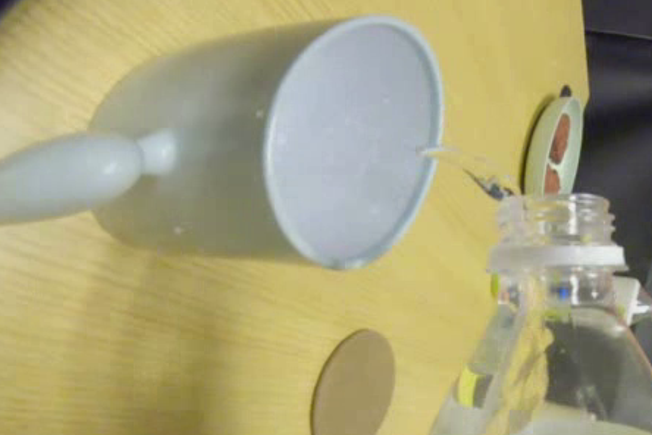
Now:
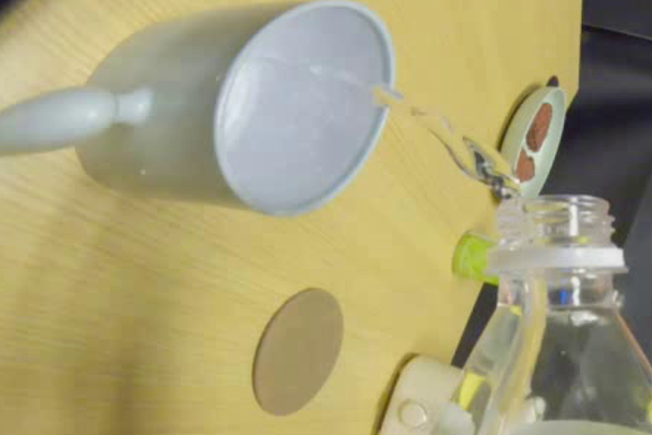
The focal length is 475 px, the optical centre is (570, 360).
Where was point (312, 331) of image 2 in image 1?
[365, 373]
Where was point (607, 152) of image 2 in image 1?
[627, 157]
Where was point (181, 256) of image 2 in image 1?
[221, 313]
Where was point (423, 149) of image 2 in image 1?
[449, 168]
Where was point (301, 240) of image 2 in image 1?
[344, 281]
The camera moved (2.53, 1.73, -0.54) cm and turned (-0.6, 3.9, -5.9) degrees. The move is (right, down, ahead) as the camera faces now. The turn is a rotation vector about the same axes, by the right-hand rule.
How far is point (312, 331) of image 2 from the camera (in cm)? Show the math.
Same point in image 1: (365, 373)
Lens distortion: too large to triangulate
Depth by eye: about 36.9 cm
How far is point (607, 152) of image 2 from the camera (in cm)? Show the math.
Same point in image 1: (627, 157)
Lens distortion: too large to triangulate
Depth by eye: about 79.2 cm
